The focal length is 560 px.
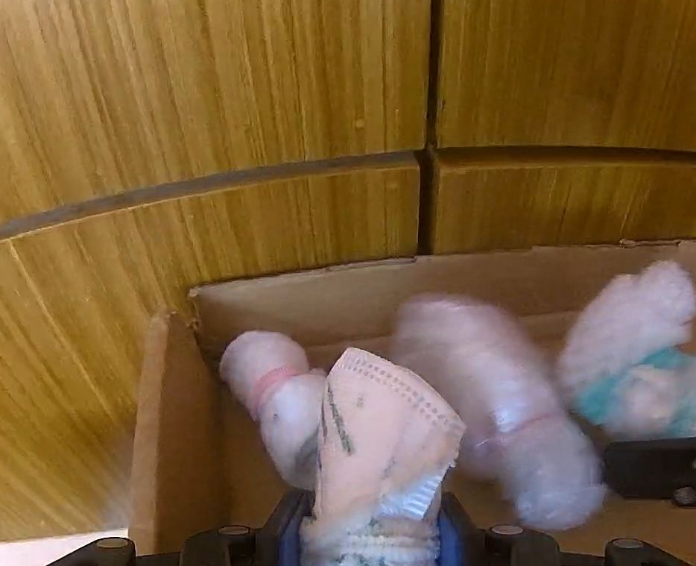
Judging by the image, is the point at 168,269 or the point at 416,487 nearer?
the point at 416,487

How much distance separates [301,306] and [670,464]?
12.4 cm

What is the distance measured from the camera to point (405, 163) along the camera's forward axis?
0.541 ft

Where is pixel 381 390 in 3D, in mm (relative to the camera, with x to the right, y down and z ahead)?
(8, 26, 130)

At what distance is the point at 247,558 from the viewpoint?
0.094 m

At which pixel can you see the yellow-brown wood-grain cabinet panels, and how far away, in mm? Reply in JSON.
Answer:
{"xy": [153, 58], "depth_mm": 130}

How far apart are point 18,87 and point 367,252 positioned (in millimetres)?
121

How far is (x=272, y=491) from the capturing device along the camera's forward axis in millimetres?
166

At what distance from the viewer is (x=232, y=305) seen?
7.12 inches

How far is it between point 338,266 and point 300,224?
1.9 centimetres

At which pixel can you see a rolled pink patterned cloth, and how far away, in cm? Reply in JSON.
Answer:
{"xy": [384, 447], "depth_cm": 12.1}

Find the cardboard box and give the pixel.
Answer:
(166,410)

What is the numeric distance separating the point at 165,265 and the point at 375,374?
82mm

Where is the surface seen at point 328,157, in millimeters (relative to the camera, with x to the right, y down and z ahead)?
(-6, -37, 160)

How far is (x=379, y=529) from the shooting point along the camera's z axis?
0.110m

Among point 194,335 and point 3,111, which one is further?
point 194,335

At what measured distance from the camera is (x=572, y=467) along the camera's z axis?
0.449ft

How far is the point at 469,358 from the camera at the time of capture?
15.6cm

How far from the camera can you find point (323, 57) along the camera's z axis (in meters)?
0.140
